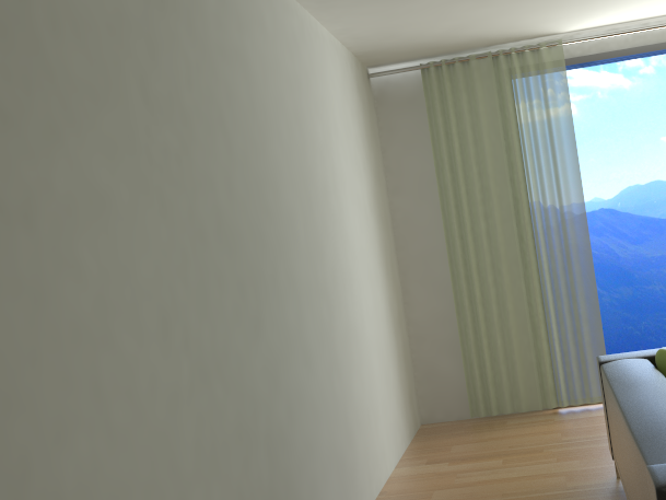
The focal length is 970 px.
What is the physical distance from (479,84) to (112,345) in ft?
16.1

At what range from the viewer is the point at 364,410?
5207mm

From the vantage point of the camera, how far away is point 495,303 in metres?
6.86

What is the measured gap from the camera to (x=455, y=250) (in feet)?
22.7

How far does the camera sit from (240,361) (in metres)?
3.32

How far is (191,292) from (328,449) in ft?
5.24

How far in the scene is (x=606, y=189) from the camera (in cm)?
1274

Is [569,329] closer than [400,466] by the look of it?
No

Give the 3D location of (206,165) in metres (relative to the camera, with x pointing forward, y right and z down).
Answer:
(3.28, -0.42, -0.28)

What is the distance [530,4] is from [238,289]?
3.20 meters

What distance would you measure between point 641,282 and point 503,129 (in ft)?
21.8

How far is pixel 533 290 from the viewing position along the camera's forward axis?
22.3ft

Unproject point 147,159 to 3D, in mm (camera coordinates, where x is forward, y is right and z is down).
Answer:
(2799, -522, -256)

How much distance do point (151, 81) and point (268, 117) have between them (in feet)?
4.14

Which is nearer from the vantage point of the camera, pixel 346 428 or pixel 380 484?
pixel 346 428

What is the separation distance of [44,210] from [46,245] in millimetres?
79

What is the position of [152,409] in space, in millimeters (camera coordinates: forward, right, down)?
(2582, -470, 419)

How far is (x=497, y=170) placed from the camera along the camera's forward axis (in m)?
6.84

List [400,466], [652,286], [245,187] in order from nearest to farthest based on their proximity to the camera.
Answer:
[245,187] → [400,466] → [652,286]

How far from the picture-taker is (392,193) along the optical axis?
281 inches

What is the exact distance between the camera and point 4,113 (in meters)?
2.09

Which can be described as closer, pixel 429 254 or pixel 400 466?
pixel 400 466

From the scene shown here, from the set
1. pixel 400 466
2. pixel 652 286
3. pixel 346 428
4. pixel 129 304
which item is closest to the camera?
pixel 129 304
